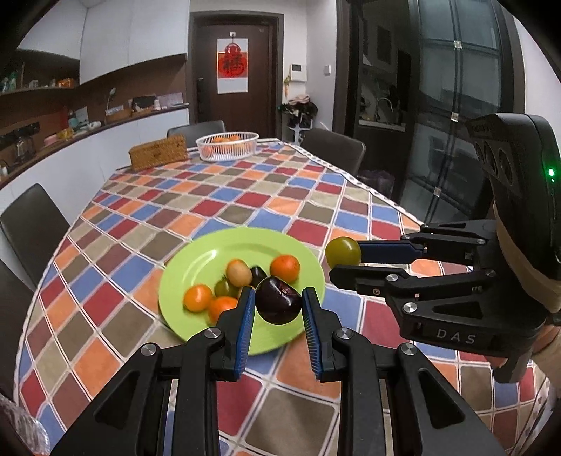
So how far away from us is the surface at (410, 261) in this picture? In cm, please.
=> The depth is 13.9 centimeters.
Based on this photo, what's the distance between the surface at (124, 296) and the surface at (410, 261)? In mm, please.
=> Roughly 351 millimeters in a straight line.
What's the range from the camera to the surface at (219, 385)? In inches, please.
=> 6.9 inches from the camera.
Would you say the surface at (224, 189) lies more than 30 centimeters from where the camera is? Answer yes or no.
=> Yes.
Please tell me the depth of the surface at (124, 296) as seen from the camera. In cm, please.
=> It's about 25.3 centimeters away.
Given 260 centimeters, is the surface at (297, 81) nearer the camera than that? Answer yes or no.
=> Yes.
